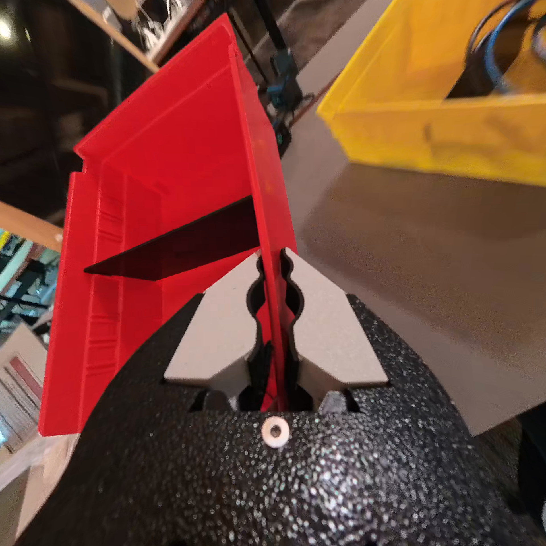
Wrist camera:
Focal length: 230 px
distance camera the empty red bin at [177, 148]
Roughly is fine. about 27 cm
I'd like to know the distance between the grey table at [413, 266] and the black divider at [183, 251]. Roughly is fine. about 25 cm
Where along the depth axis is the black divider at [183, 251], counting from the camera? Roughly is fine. about 22 cm
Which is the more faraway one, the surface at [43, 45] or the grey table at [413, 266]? the surface at [43, 45]
